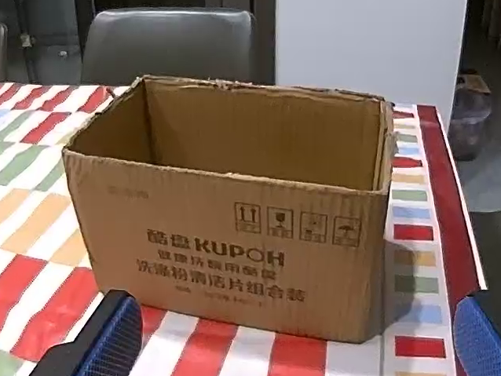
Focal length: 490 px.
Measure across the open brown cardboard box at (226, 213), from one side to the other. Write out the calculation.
Physical size ≈ 20.7 cm
Edges: (218, 320), (237, 82)
Apparent size = √((237 - 218)² + (320 - 82)²) = 239 px
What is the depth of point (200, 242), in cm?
33.2
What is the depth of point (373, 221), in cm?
29.6
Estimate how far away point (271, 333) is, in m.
0.374
